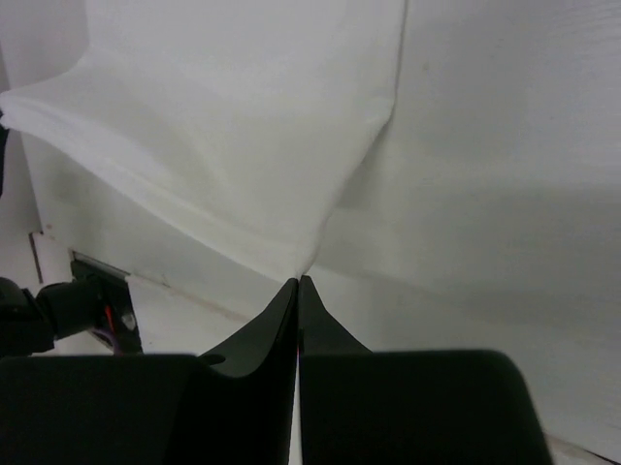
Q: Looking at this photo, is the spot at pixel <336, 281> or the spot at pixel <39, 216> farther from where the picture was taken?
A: The spot at pixel <39, 216>, it's more distant.
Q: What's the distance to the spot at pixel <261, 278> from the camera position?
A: I'd estimate 10.3 in.
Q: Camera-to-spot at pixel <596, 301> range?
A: The spot at pixel <596, 301> sits about 5.4 in away.
